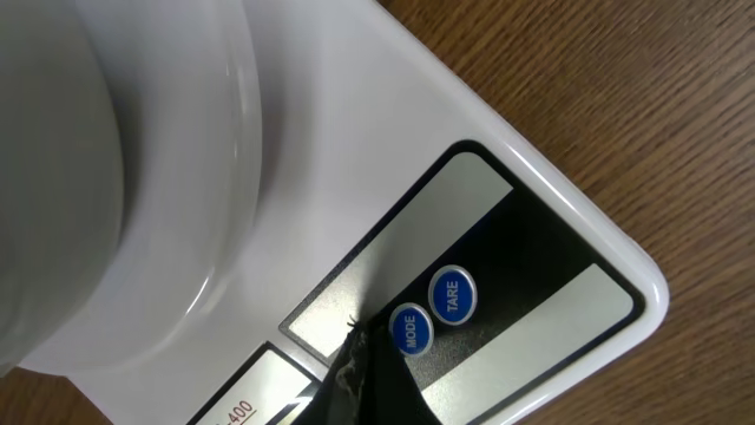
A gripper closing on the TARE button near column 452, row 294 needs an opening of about 11 millimeters.
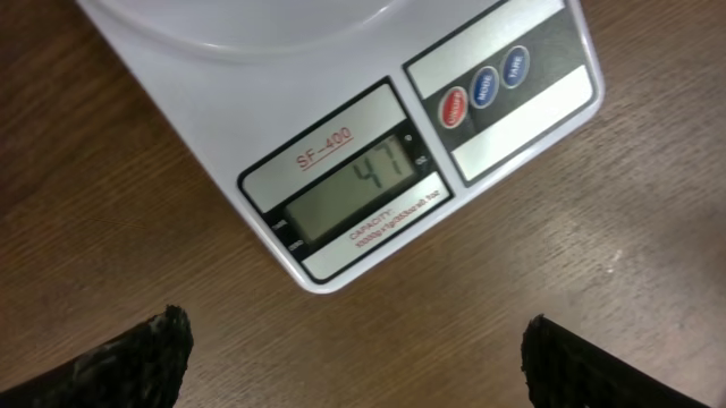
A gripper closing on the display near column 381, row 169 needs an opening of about 17 millimeters.
